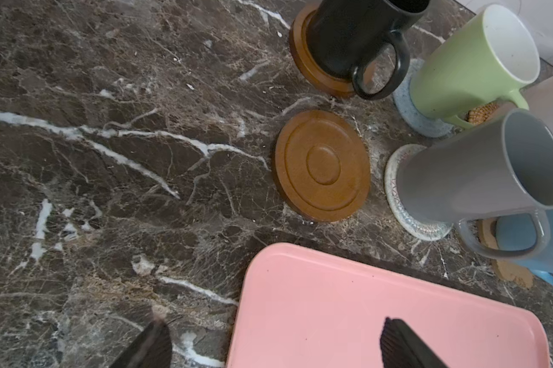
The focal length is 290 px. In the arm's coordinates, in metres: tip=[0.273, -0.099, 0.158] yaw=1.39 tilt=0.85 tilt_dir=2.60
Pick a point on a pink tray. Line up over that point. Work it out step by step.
Pink tray: pixel (357, 318)
Where the gripper would land: (205, 300)
Gap right in the image: about 0.142 m
Gap up in the image: about -0.019 m
Image right, in the arm's axes = (cos(yaw), sin(yaw)) = (cos(1.39), sin(1.39)) = (0.180, 0.984)
Image up, in the arm's axes = (-sin(yaw), cos(yaw)) = (-0.984, 0.180)
Move = gap right * image right + gap up * image up = 0.142 * (0.180, 0.984) + (-0.019) * (-0.984, 0.180) = (0.044, 0.136) m
Target = tip + move = (0.273, -0.099) + (0.044, 0.136) = (0.317, 0.037) m
Length of the move = sqrt(0.044^2 + 0.136^2) = 0.143 m
Lined up before moving (within 0.02 m)? 0.143 >= 0.02, so no
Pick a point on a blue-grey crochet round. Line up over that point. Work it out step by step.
Blue-grey crochet round: pixel (408, 107)
Where the gripper would land: (205, 300)
Gap right in the image: about 0.233 m
Gap up in the image: about 0.205 m
Image right, in the arm's axes = (cos(yaw), sin(yaw)) = (cos(1.39), sin(1.39)) = (0.180, 0.984)
Image up, in the arm's axes = (-sin(yaw), cos(yaw)) = (-0.984, 0.180)
Move = gap right * image right + gap up * image up = 0.233 * (0.180, 0.984) + 0.205 * (-0.984, 0.180) = (-0.160, 0.266) m
Target = tip + move = (0.273, -0.099) + (-0.160, 0.266) = (0.113, 0.167) m
Length of the move = sqrt((-0.160)^2 + 0.266^2) = 0.310 m
Lined up before moving (within 0.02 m)? 0.310 >= 0.02, so no
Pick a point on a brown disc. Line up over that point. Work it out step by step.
Brown disc: pixel (307, 62)
Where the gripper would land: (205, 300)
Gap right in the image: about 0.088 m
Gap up in the image: about 0.223 m
Image right, in the arm's axes = (cos(yaw), sin(yaw)) = (cos(1.39), sin(1.39)) = (0.180, 0.984)
Image up, in the arm's axes = (-sin(yaw), cos(yaw)) = (-0.984, 0.180)
Move = gap right * image right + gap up * image up = 0.088 * (0.180, 0.984) + 0.223 * (-0.984, 0.180) = (-0.204, 0.127) m
Target = tip + move = (0.273, -0.099) + (-0.204, 0.127) = (0.069, 0.028) m
Length of the move = sqrt((-0.204)^2 + 0.127^2) = 0.240 m
Lined up before moving (within 0.02 m)? 0.240 >= 0.02, so no
